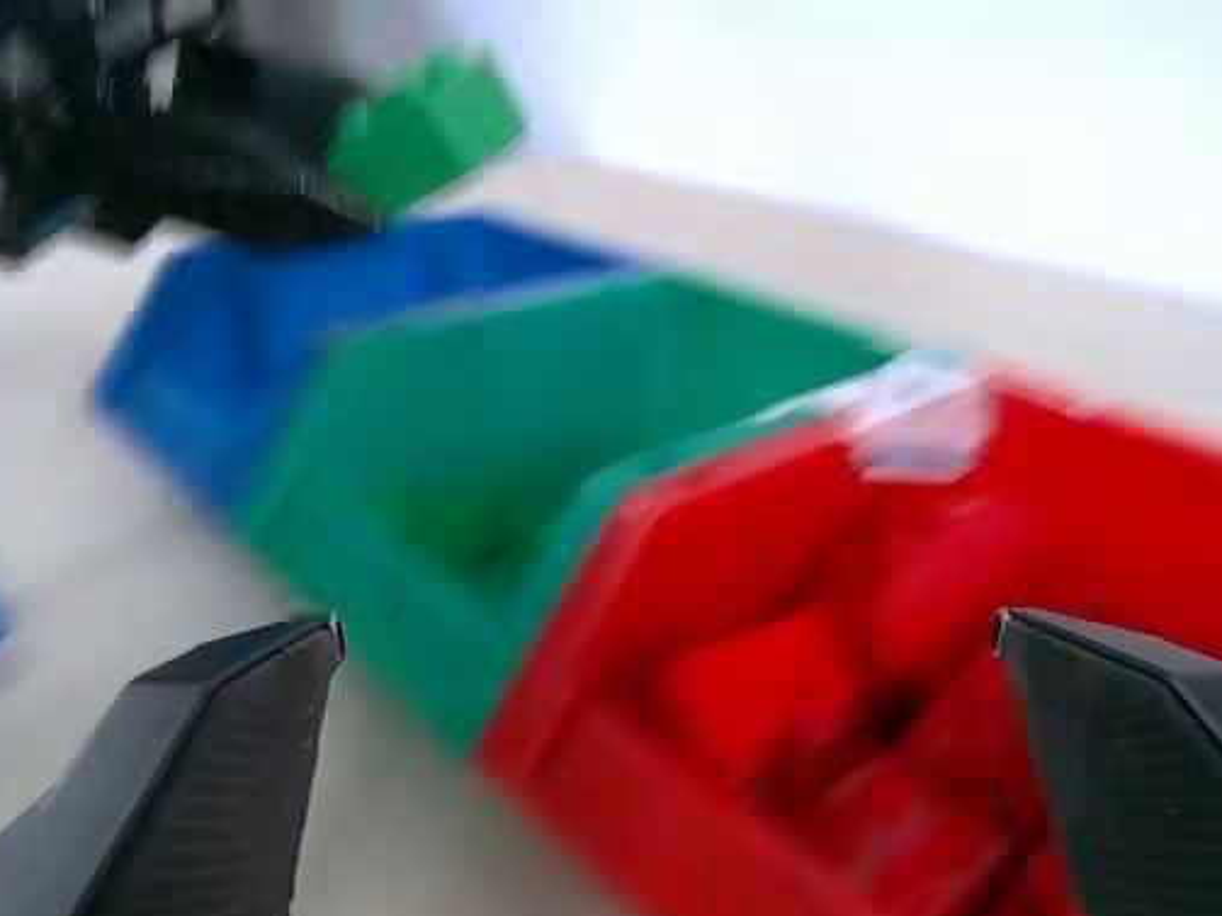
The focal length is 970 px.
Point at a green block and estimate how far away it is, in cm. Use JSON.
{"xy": [448, 115], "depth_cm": 21.8}
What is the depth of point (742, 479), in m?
0.21
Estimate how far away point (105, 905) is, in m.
0.06
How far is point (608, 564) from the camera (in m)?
0.20
